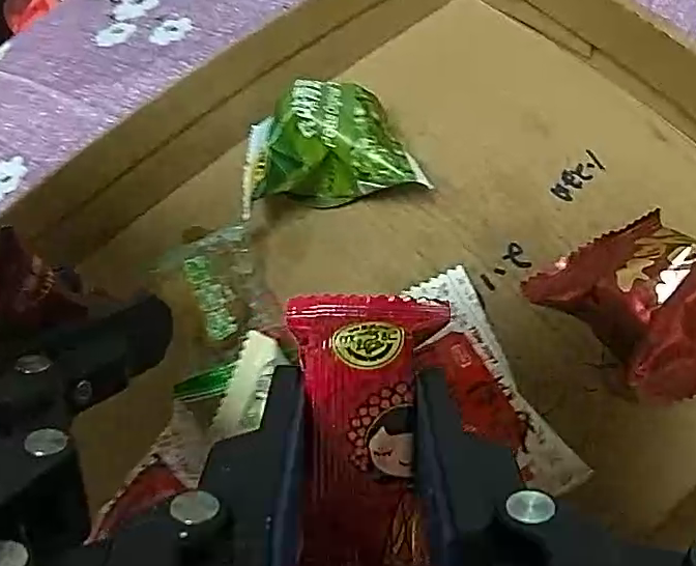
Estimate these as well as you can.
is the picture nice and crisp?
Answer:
not really, it's a bit soft and grainy, though the main shapes are still easy to make out.
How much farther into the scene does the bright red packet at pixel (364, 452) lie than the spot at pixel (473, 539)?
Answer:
3.2 cm
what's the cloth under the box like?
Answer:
it's a purplish fabric with a white flower pattern.
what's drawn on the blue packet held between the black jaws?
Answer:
the packet between the jaws is actually red, and it shows a cartoon face with closed eyes and dark hair.
